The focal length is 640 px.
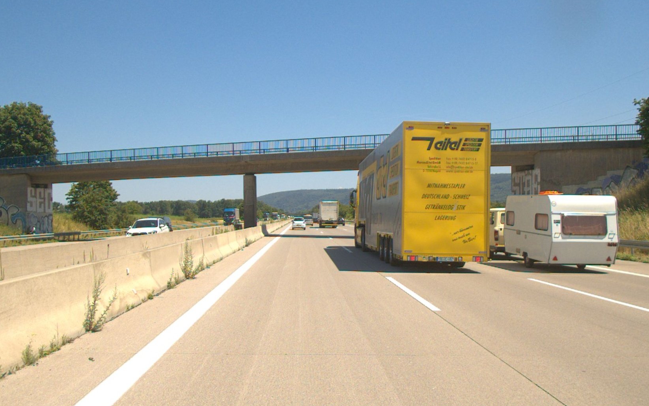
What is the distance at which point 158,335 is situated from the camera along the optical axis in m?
8.23

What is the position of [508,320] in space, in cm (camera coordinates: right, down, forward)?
(278, 169, 966)

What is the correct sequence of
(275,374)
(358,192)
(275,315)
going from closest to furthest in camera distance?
(275,374), (275,315), (358,192)

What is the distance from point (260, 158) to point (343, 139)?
6985mm

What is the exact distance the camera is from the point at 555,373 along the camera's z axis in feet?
20.5

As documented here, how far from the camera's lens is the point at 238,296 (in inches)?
481

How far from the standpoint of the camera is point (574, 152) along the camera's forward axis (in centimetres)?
4394

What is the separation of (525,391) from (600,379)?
94 cm

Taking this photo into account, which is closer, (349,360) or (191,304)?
(349,360)

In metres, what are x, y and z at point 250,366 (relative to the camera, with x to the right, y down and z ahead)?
(-0.78, 1.64, 6.67)

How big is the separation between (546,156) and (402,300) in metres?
36.0

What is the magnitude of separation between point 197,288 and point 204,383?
7878 millimetres

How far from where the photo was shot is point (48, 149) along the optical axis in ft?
235

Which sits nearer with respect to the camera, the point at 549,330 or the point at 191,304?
the point at 549,330

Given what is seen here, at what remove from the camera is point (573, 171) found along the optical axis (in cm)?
4393

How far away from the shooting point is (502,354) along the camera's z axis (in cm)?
714

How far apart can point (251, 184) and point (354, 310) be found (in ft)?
142

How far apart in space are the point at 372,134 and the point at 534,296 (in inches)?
1423

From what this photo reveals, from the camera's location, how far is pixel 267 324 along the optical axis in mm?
9053

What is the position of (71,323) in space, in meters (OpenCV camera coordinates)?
(-3.16, 1.44, 7.91)

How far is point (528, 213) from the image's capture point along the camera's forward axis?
2067 centimetres

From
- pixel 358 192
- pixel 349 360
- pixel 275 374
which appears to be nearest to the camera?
pixel 275 374

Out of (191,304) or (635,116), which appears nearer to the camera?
(191,304)
